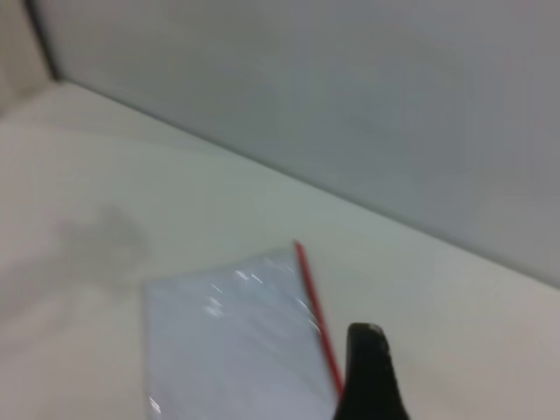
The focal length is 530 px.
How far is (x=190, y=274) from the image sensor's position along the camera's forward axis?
765 mm

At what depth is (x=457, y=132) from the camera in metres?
0.655

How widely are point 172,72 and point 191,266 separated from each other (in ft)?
1.088

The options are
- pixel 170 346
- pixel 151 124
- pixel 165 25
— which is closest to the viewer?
pixel 170 346

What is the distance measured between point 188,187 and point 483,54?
0.499 metres

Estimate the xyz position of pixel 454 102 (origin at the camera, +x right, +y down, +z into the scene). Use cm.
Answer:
(20.9, -13.1, 62.6)

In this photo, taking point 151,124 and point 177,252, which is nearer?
point 177,252

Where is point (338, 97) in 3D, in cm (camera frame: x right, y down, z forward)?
(8.5, -15.8, 71.9)

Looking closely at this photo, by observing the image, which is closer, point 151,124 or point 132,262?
point 132,262

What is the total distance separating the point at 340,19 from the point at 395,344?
412 millimetres

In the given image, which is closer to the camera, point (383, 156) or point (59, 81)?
point (383, 156)

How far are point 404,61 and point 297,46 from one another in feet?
0.480

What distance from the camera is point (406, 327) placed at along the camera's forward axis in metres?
0.712

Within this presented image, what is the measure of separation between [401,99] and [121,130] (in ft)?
1.780

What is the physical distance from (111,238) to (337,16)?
1.493 ft

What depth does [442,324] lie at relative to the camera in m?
0.718

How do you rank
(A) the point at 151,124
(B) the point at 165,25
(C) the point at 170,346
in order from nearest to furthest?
(C) the point at 170,346, (B) the point at 165,25, (A) the point at 151,124

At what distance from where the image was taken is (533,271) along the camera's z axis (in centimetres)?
75.9

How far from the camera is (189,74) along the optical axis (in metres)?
0.862

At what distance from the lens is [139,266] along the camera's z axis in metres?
0.773

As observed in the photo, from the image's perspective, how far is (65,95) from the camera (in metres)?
1.059

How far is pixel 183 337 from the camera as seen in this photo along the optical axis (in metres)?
0.696

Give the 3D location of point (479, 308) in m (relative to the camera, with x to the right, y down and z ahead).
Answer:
(0.281, 0.129, 0.735)
